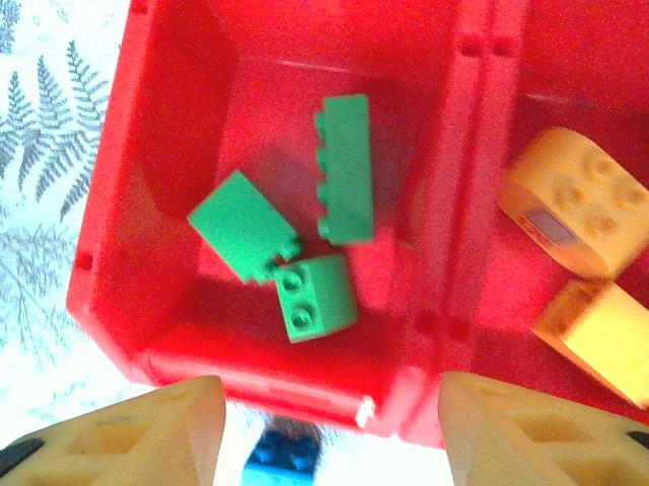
From the camera's view, the yellow brick near [566, 192] is on which side of the green brick near [343, 156]: left or right? Right.
Suppose the robot spins its wrist half a turn around the camera's viewing axis. Would the green brick near [343, 156] then appear right or left of the yellow brick near [566, 192]? Right.
